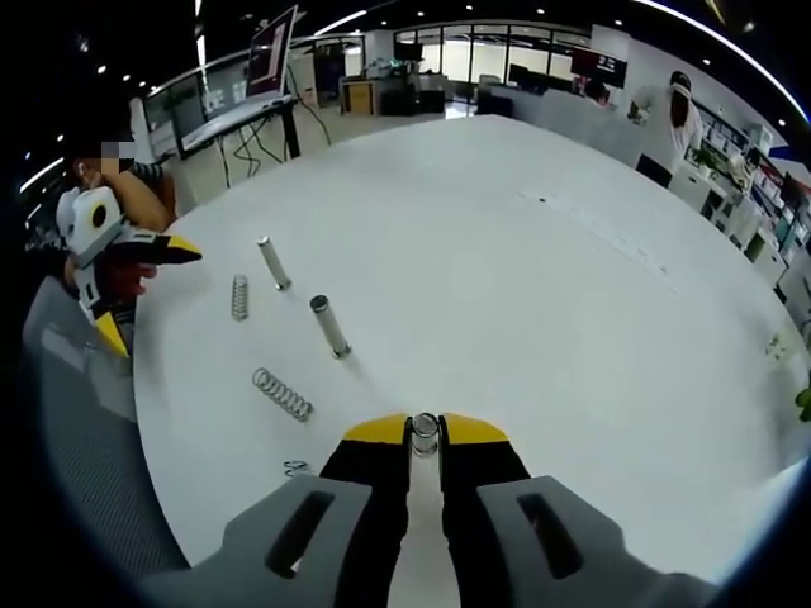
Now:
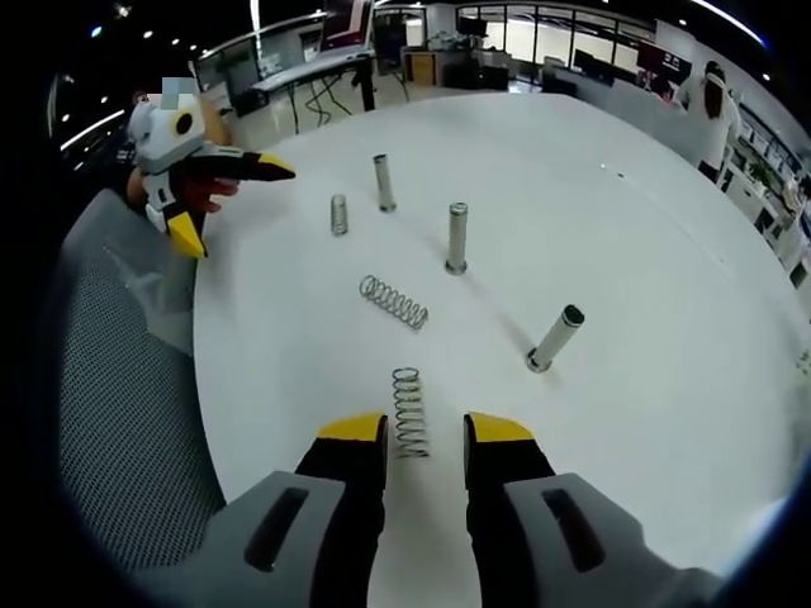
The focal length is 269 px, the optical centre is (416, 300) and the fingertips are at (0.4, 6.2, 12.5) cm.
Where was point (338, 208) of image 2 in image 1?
[239, 290]
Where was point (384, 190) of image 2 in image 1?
[274, 269]
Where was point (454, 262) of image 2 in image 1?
[336, 348]
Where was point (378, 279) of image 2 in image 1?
[269, 371]
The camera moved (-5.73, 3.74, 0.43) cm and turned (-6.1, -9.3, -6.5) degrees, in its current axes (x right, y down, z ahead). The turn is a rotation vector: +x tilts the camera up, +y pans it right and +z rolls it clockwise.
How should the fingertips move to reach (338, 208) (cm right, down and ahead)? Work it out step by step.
In image 1: (239, 290)
Lens distortion: too large to triangulate
Estimated depth ≈ 25.2 cm
Right of the camera ≈ -7.8 cm
Down from the camera ≈ -9.2 cm
From the fingertips = (right, down, depth) - fingertips = (-7.8, -9.2, 25.2) - (0.4, 6.2, 12.5) = (-8.2, -15.4, 12.7) cm
Would closing now pinch that exact spot? no
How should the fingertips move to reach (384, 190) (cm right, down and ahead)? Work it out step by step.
In image 1: (274, 269)
Lens distortion: too large to triangulate
Estimated depth ≈ 23.5 cm
Right of the camera ≈ -2.9 cm
Down from the camera ≈ -10.2 cm
From the fingertips = (right, down, depth) - fingertips = (-2.9, -10.2, 23.5) - (0.4, 6.2, 12.5) = (-3.3, -16.4, 11.0) cm
Would closing now pinch that exact spot? no
